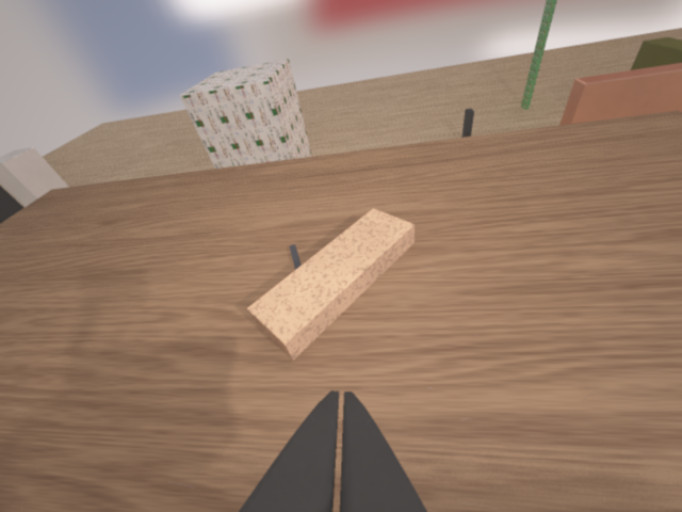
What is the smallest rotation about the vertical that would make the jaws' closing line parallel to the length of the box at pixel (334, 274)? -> 49°
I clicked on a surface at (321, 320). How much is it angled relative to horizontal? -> 90°
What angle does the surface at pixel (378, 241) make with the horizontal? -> 0°
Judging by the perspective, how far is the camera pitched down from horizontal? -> 43°
